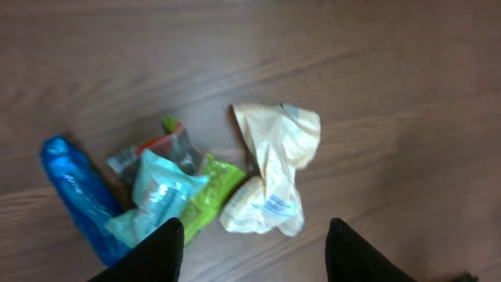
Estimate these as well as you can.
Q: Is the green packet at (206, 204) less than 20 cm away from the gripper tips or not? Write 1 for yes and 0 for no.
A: 0
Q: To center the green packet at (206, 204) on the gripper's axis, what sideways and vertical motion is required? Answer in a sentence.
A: Aligning the claw with the green packet at (206, 204) in the gripper's frame takes 6.1 cm to the left and 15.6 cm down.
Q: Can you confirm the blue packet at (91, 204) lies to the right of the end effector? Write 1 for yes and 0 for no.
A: 0
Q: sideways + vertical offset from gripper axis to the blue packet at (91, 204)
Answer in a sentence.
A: In the gripper's own frame, pointing the fingers straight at the blue packet at (91, 204) calls for a shift of 18.9 cm to the left and 12.5 cm down.
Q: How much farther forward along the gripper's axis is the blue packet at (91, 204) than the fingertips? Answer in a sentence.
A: Ignoring sideways offset, the blue packet at (91, 204) is ahead of the fingertips along the gripper's axis by 16.4 cm.
